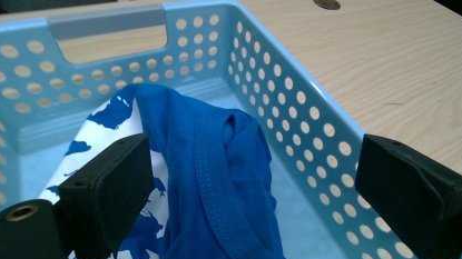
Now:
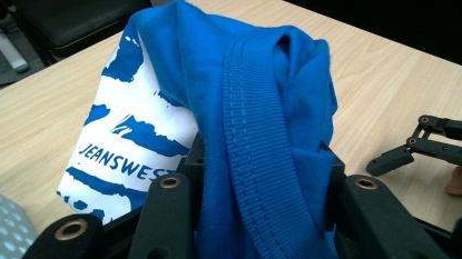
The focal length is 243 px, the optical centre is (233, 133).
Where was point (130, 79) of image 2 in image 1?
moved
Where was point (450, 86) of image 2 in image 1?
out of view
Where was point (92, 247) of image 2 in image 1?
on the gripper
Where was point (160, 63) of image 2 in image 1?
moved
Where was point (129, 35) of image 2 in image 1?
moved
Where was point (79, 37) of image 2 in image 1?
out of view
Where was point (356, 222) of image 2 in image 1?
on the gripper
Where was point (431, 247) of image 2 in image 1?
on the gripper
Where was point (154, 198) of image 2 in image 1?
on the gripper
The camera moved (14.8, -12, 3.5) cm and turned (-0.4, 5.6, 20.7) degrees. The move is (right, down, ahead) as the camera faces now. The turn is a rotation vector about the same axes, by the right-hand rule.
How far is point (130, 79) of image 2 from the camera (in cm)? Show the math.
Match in image 1: it moved, so can't triangulate
Depth by eye ≈ 12.1 cm
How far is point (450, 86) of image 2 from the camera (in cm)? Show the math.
Match in image 1: out of view, so can't triangulate
Depth by eye ≈ 32.7 cm
